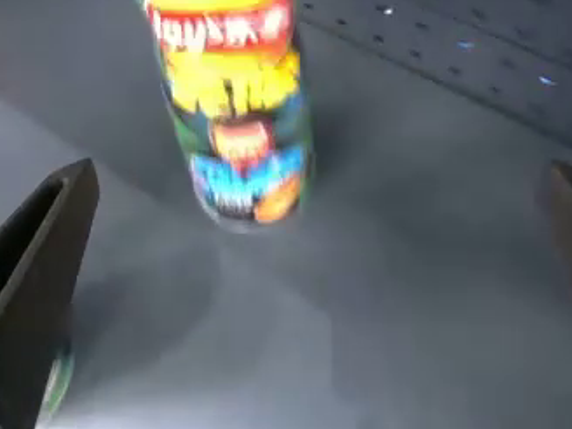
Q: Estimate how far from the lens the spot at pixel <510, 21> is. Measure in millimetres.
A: 285
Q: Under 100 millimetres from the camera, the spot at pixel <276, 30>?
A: no
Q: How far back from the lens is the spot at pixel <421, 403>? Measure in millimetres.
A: 269
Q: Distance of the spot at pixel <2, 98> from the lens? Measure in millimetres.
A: 354
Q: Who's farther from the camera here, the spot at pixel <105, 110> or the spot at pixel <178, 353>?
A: spot at pixel <105, 110>
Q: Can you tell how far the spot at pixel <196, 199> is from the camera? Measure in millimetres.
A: 317
